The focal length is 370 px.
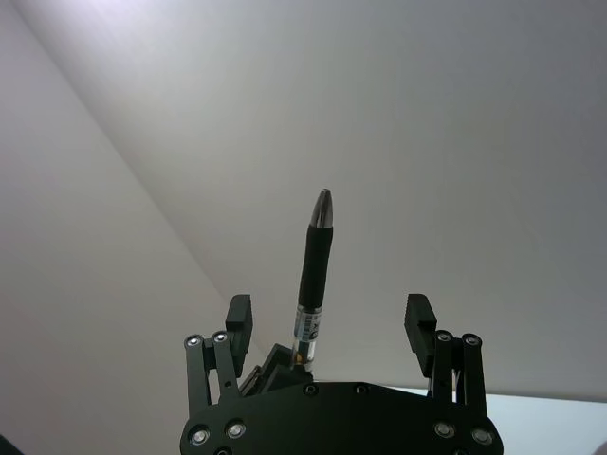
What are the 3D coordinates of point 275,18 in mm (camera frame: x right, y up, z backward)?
(-33, 235, -415)

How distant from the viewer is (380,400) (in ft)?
0.370

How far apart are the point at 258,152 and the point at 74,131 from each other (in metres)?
0.458

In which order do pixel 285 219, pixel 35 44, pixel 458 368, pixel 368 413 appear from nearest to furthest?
pixel 368 413 → pixel 458 368 → pixel 285 219 → pixel 35 44

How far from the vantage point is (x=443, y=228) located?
41.6 cm

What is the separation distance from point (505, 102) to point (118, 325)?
73.1 cm

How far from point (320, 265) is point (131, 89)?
2.227 ft

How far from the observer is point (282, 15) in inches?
16.06

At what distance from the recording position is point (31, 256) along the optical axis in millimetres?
661

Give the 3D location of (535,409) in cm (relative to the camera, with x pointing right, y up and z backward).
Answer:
(27.1, -21.5, -43.5)

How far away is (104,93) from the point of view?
2.516ft

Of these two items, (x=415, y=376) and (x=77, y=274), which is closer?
(x=415, y=376)

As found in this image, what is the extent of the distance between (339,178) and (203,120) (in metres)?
0.257

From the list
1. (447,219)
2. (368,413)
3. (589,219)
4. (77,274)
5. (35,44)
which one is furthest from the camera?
(35,44)

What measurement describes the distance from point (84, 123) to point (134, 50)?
0.247 meters

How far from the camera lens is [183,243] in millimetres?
846

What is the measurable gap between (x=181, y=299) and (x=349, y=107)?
1.898ft

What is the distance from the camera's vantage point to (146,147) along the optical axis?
76.4cm

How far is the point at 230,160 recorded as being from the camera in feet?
1.970

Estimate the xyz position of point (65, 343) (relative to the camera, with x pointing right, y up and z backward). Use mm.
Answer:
(-429, -209, -662)

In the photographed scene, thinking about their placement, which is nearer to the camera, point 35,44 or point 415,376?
point 415,376

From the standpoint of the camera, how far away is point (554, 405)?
0.425 metres

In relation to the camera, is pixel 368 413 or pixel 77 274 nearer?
pixel 368 413
